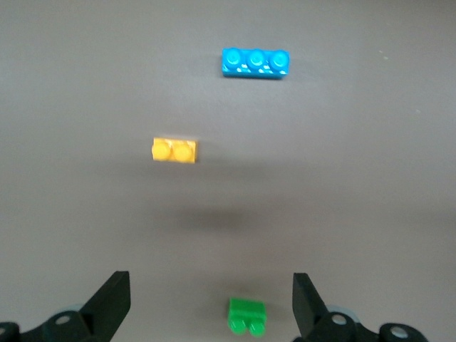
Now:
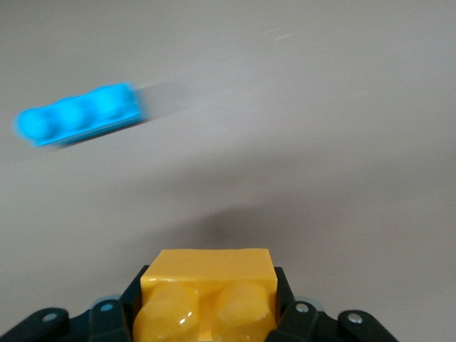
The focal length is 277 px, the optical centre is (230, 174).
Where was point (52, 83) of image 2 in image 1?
[232, 34]
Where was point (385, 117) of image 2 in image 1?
[422, 130]
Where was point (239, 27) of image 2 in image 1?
[358, 42]
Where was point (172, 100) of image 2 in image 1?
[300, 72]
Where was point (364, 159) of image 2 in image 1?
[399, 152]
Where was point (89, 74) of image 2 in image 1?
[257, 37]
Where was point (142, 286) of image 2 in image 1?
on the gripper
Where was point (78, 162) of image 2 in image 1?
[227, 90]
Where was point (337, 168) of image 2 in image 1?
[381, 152]
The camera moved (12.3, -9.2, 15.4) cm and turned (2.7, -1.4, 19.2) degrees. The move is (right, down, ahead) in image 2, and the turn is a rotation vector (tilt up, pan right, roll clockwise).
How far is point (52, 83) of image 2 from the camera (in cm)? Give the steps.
In image 1: (232, 34)
Lens distortion: small
Without the rotation = (232, 34) rotated by (-2.7, 1.4, -19.2) degrees = (196, 56)
Parallax in x = 196 - 52 = 144 px
Pixels from centre = 196 - 230 = -34 px
Depth = (focal length * move right - pixels from centre * move ahead) / parallax = (277 * 12.3 - (-34) * 15.4) / 144 = (3407.1 - (-523.6)) / 144 = 3930.7 / 144 = 27.3 cm
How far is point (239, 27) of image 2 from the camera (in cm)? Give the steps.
In image 1: (358, 42)
Lens distortion: small
Without the rotation = (358, 42) rotated by (-2.7, 1.4, -19.2) degrees = (315, 21)
Parallax in x = 315 - 239 = 76 px
Pixels from centre = 315 - 230 = 85 px
Depth = (focal length * move right - pixels from centre * move ahead) / parallax = (277 * 12.3 - 85 * 15.4) / 76 = (3407.1 - 1309) / 76 = 2098.1 / 76 = 27.6 cm
